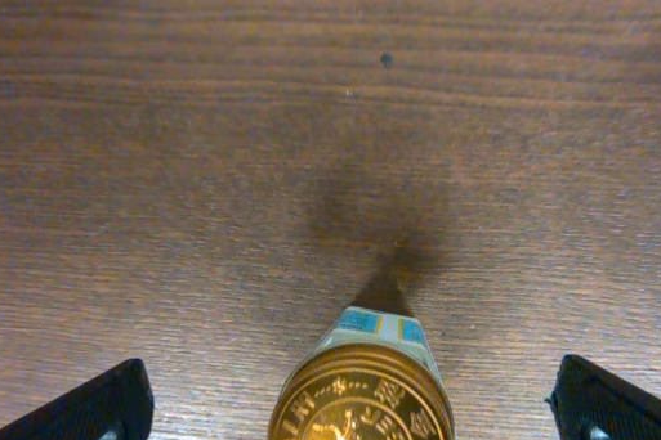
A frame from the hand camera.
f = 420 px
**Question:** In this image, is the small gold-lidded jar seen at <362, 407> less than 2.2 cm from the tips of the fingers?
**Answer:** Yes

